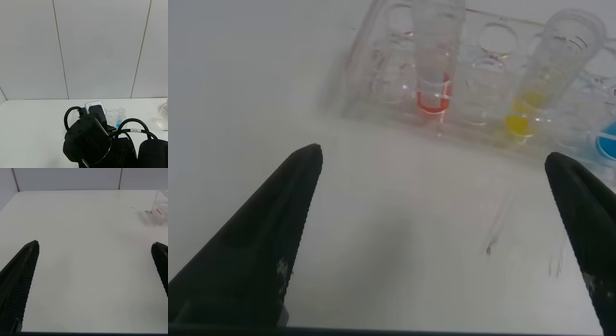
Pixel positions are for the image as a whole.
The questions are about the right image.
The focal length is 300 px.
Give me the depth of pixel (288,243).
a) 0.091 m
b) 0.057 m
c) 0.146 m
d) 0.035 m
a)
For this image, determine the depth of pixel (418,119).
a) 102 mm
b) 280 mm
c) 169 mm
b)
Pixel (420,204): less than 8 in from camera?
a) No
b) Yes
a)
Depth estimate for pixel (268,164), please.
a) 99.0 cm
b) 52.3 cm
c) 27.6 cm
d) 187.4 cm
c)
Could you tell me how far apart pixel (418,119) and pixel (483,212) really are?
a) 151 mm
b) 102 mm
b)
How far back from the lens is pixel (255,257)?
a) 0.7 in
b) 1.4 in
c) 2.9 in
c)
